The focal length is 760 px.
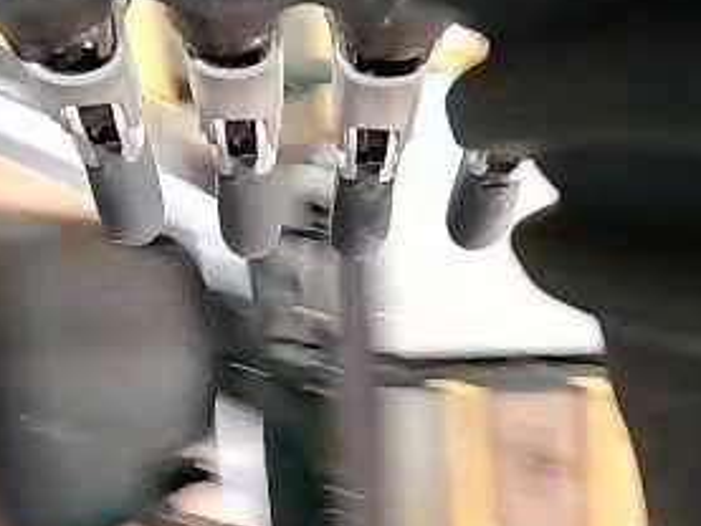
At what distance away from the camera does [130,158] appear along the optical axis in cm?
15.6

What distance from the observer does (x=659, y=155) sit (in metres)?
0.06

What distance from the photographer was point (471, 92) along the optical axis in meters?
0.08

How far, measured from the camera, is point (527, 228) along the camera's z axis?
0.08m

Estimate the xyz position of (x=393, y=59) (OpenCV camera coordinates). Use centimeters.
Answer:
(0.7, -3.3, 13.4)

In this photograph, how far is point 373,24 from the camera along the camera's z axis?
4.16 inches

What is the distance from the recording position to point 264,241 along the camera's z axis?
7.30 inches

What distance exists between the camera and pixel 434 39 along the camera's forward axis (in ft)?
0.42

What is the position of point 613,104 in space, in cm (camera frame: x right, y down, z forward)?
(2.0, -1.2, 6.2)

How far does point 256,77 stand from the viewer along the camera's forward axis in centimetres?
14.6

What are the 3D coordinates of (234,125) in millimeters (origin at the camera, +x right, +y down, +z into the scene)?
(-24, -27, 158)

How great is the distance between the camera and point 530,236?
8.0 centimetres
